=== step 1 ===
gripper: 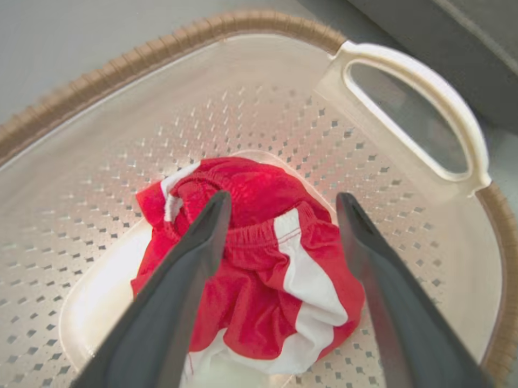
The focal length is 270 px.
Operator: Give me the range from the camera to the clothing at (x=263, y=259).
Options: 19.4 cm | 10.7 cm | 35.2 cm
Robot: 19.4 cm
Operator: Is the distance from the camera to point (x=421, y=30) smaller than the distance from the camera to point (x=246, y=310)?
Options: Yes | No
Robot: No
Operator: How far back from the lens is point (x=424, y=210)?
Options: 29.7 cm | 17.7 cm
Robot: 17.7 cm
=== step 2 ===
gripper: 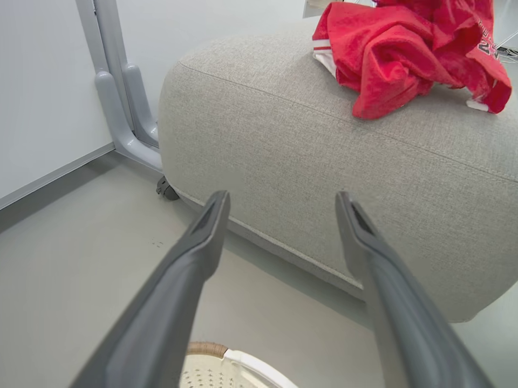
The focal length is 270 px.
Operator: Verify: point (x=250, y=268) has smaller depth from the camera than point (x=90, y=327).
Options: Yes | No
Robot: No
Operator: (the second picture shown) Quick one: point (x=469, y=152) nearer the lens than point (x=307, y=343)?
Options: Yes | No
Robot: Yes
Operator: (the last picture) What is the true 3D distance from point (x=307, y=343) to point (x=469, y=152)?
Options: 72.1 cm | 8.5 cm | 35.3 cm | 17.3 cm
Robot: 35.3 cm
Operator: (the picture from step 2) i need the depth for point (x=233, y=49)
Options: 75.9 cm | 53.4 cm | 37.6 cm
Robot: 37.6 cm
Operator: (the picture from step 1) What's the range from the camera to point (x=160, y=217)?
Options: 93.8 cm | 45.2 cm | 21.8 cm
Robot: 21.8 cm
